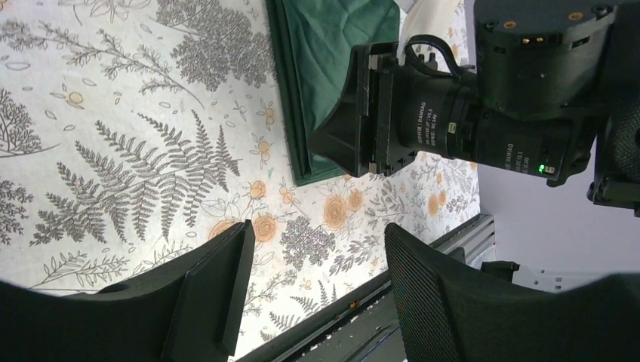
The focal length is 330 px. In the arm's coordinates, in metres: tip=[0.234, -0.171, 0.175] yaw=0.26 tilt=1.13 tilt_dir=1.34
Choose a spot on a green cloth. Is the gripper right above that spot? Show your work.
Green cloth: at (318, 26)
Going straight down, the gripper lands at: (175, 214)
Error right in the image: about 0.154 m
Error up in the image: about 0.217 m
Image right, in the arm's axes = (cos(yaw), sin(yaw)) = (cos(0.26), sin(0.26)) = (0.966, 0.257)
Image up, in the arm's axes = (-sin(yaw), cos(yaw)) = (-0.257, 0.966)
Move = error right * image right + error up * image up = 0.154 * (0.966, 0.257) + 0.217 * (-0.257, 0.966) = (0.093, 0.249) m
New position = tip + move = (0.234, -0.171) + (0.093, 0.249) = (0.327, 0.078) m
Distance to move = sqrt(0.093^2 + 0.249^2) = 0.266 m
Lined up (within 0.02 m)? 0.266 >= 0.02, so no
